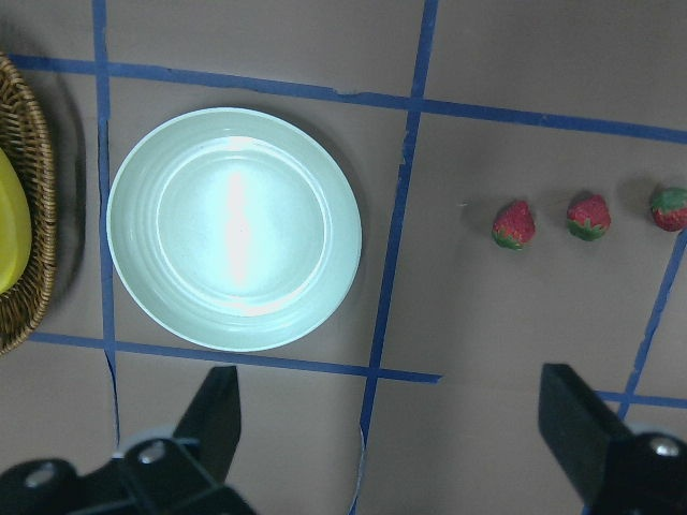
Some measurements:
Would the strawberry seen at 513,224 overhang the gripper less than the plate seen at 234,236 does?
yes
Is this statement true or false: the plate seen at 234,236 is larger than the strawberry seen at 513,224 in real life?
true
Suppose the strawberry seen at 513,224 gets bumped leftward in the photo. Does that move it toward the centre?
yes
If the robot grabbed at the view's centre and missed the plate seen at 234,236, on which side of the plate seen at 234,236 did that attempt land, left or right?
right
